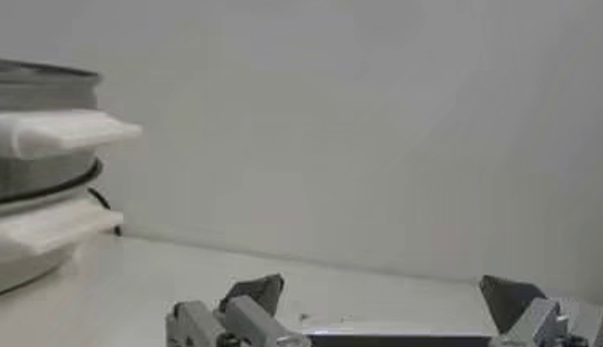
<question>How far does the camera sit from the spot at pixel (575, 178)?
a. 31.7cm
b. 59.4cm</question>
<answer>b</answer>
<question>checking depth order, the spot at pixel (592, 179) or the spot at pixel (90, 130) nearer the camera?
a. the spot at pixel (592, 179)
b. the spot at pixel (90, 130)</question>
<answer>b</answer>
<question>Taking depth into account, what's the distance between the spot at pixel (74, 205) and the spot at pixel (575, 178)?
a. 29.1cm
b. 52.9cm</question>
<answer>b</answer>
<question>Depth estimate for the spot at pixel (488, 218), please.
a. 100.2cm
b. 62.5cm
c. 39.0cm
d. 24.3cm</question>
<answer>b</answer>
<question>Need the closer of the spot at pixel (485, 205) and the spot at pixel (74, 205) to the camera.
a. the spot at pixel (74, 205)
b. the spot at pixel (485, 205)</question>
<answer>a</answer>
<question>depth of the spot at pixel (551, 160)
a. 31.3cm
b. 59.7cm</question>
<answer>b</answer>
